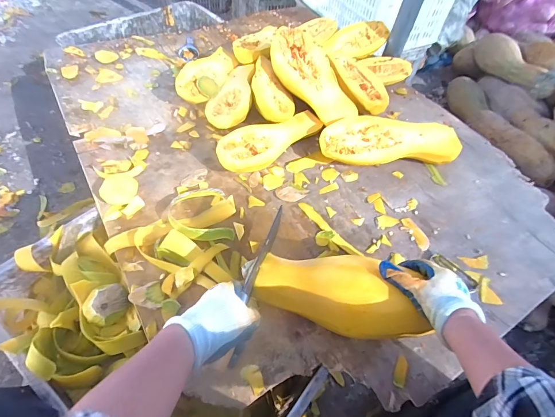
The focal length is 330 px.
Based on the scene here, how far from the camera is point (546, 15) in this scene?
2055 millimetres

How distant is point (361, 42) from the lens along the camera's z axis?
110.5cm

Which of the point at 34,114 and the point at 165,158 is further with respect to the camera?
the point at 34,114

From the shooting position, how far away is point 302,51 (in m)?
0.922

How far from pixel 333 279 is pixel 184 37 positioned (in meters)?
1.022

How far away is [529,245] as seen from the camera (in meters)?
0.695

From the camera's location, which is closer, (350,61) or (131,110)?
(131,110)

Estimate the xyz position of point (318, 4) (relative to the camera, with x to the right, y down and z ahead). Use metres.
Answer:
(0.181, -0.906, 1.470)

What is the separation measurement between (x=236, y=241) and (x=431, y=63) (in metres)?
1.741

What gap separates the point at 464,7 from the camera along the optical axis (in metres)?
1.787

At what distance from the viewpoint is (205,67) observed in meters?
0.923

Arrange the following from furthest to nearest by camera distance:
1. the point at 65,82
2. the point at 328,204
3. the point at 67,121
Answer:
the point at 65,82, the point at 67,121, the point at 328,204

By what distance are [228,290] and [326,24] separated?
3.426 ft

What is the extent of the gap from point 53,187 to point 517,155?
4.899 feet

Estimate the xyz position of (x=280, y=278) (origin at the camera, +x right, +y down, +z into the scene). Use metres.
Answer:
(0.004, 0.107, 0.506)

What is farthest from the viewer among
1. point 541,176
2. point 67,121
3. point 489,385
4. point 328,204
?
point 541,176

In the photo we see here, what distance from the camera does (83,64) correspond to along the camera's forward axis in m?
0.953

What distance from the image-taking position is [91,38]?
3.697ft

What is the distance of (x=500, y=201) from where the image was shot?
77.4 cm

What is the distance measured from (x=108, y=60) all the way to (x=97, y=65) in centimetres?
4.5

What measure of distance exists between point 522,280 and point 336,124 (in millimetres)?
498

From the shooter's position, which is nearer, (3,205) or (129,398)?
(129,398)

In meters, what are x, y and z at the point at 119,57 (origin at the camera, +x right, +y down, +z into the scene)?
(-0.484, -0.462, 1.005)
